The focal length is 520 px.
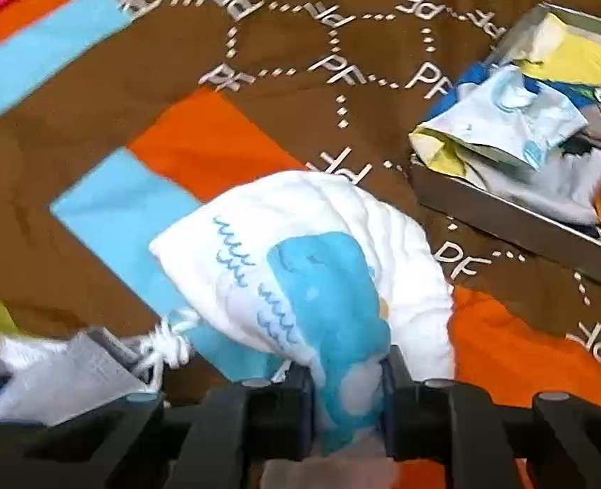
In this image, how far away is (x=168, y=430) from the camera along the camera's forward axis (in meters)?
0.094

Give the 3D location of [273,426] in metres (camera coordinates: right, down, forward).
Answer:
(-0.006, 0.036, 0.101)

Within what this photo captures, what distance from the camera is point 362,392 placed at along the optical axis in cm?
12.5

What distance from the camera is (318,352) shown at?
0.130 metres

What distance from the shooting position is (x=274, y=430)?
0.330 feet

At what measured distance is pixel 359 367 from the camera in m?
0.128

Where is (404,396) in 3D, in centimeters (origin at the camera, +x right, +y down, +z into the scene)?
(2.1, 3.2, 10.6)

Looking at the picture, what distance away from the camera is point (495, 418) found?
84 mm

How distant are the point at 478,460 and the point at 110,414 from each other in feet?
0.206

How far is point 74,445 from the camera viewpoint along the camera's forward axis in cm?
7.6

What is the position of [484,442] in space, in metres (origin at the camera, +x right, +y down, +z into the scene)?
(0.029, 0.031, 0.076)

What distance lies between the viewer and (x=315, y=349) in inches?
5.15

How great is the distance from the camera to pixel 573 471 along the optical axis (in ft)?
0.204
